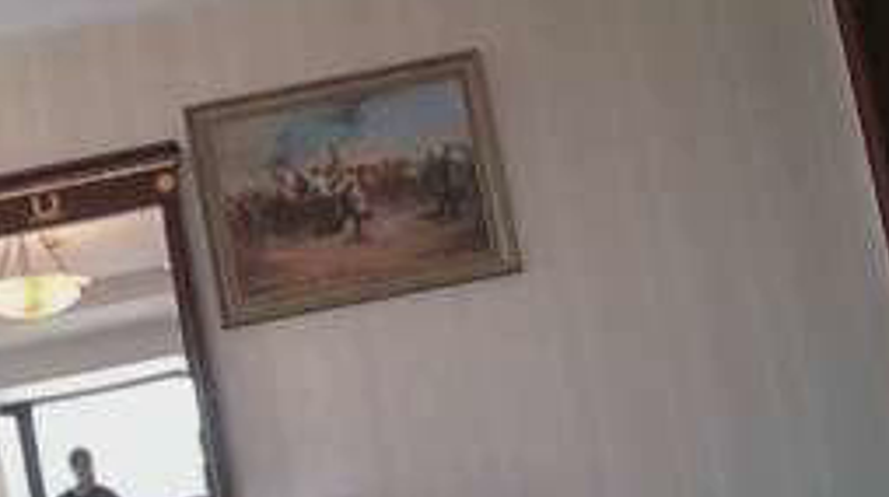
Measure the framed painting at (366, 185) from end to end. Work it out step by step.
True size ~ 77.9 cm
Edges: (205, 216), (497, 160)
Size in the image = sqrt((497 - 205)**2 + (216 - 160)**2) = 297 px
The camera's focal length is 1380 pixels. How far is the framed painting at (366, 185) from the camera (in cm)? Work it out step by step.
Depth = focal length * true size / size in the image = 1380 * 77.9 / 297 = 362.0 cm
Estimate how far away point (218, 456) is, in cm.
353.5
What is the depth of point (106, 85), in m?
3.678
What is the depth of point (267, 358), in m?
3.585
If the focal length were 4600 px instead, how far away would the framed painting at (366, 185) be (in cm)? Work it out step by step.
Depth = focal length * true size / size in the image = 4600 * 77.9 / 297 = 1206.5 cm
